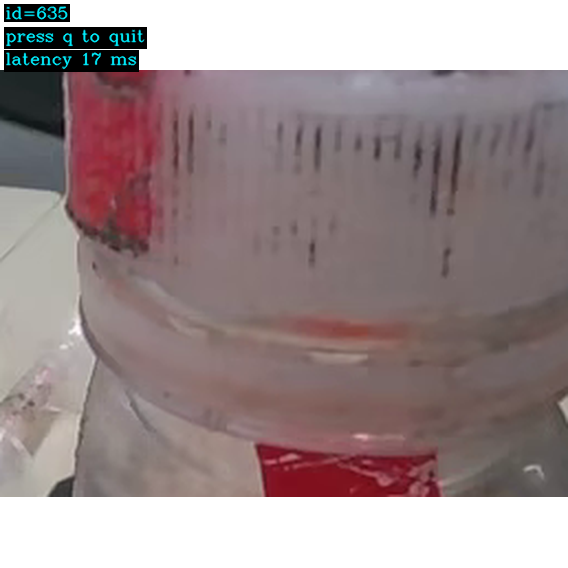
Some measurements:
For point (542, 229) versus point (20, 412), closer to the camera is point (542, 229).
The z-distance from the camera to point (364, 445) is 0.058 m.
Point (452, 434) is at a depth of 0.059 m.
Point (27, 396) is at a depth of 0.407 m.
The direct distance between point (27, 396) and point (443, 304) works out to 0.378 m.
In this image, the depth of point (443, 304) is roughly 0.057 m.
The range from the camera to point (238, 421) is 0.059 m.
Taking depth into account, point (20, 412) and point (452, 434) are 0.364 m apart.
